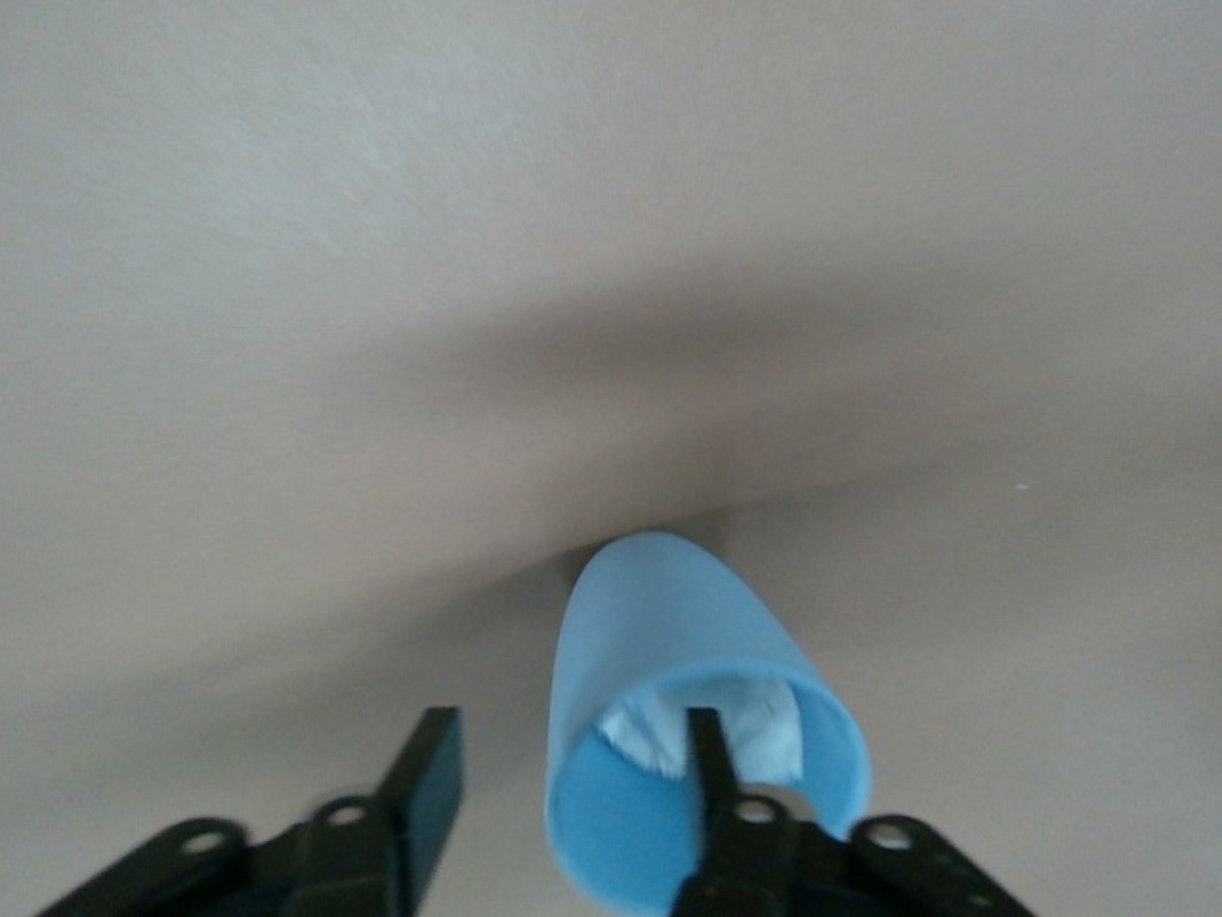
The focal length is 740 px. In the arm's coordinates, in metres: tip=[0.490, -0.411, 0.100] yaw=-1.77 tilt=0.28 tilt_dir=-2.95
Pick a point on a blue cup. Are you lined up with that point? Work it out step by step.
Blue cup: at (659, 619)
Where the gripper would land: (569, 731)
Gap right in the image: about 0.025 m
Gap up in the image: about 0.012 m
Image right, in the arm's axes = (cos(yaw), sin(yaw)) = (cos(-1.77), sin(-1.77)) = (-0.198, -0.980)
Image up, in the arm's axes = (-sin(yaw), cos(yaw)) = (0.980, -0.198)
Move = gap right * image right + gap up * image up = 0.025 * (-0.198, -0.980) + 0.012 * (0.980, -0.198) = (0.007, -0.027) m
Goal = tip + move = (0.490, -0.411) + (0.007, -0.027) = (0.497, -0.438) m
Distance to move = sqrt(0.007^2 + (-0.027)^2) = 0.028 m
Lined up (within 0.02 m)? 0.028 >= 0.02, so no
